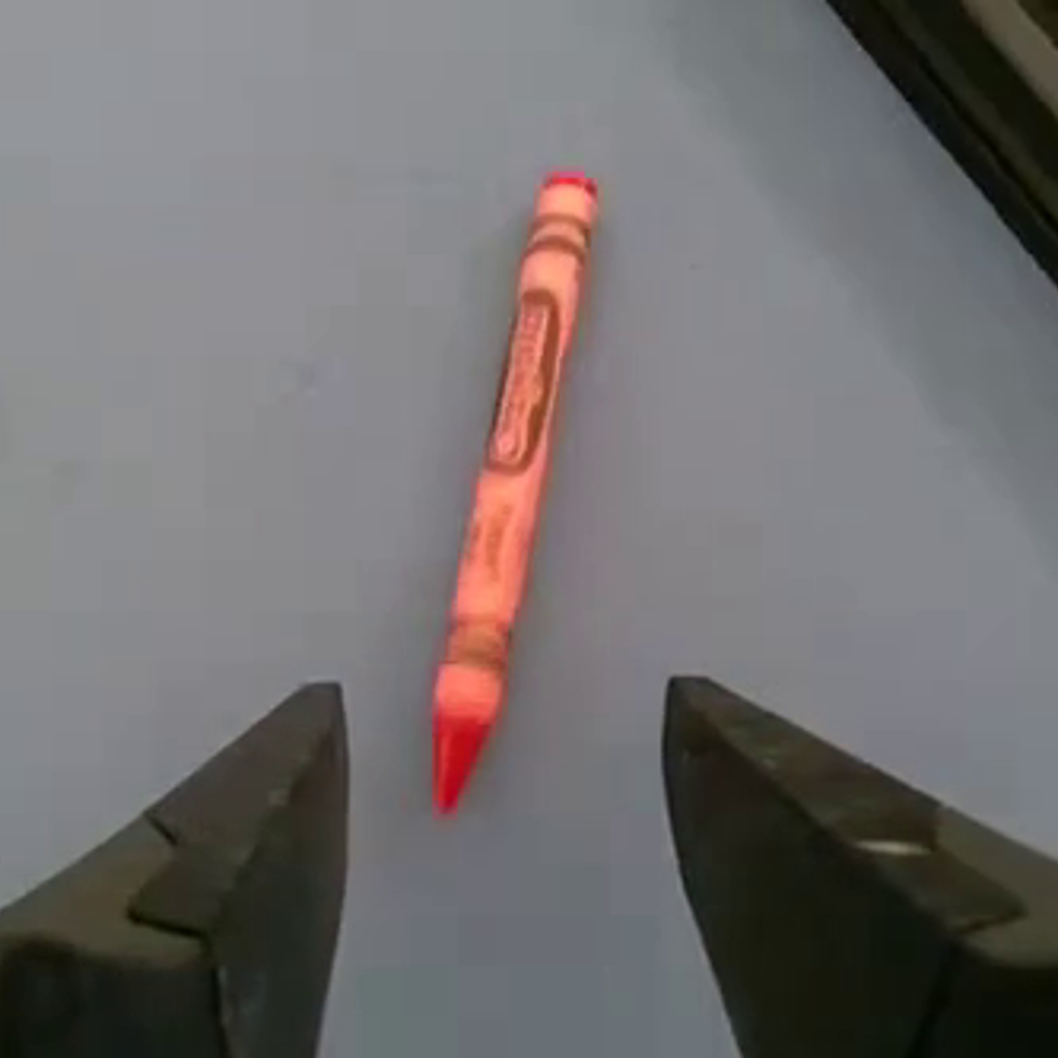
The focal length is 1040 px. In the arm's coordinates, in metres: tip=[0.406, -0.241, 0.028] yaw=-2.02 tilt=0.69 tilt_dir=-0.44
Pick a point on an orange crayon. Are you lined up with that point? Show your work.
Orange crayon: at (567, 208)
Where the gripper would land if lowered vertically: (490, 778)
Error right in the image: about 0.012 m
Error up in the image: about 0.080 m
Image right, in the arm's axes = (cos(yaw), sin(yaw)) = (cos(-2.02), sin(-2.02)) = (-0.434, -0.901)
Image up, in the arm's axes = (-sin(yaw), cos(yaw)) = (0.901, -0.434)
Move = error right * image right + error up * image up = 0.012 * (-0.434, -0.901) + 0.080 * (0.901, -0.434) = (0.067, -0.046) m
Goal = tip + move = (0.406, -0.241) + (0.067, -0.046) = (0.473, -0.287) m
Distance to move = sqrt(0.067^2 + (-0.046)^2) = 0.081 m
Lined up (within 0.02 m)? 0.081 >= 0.02, so no
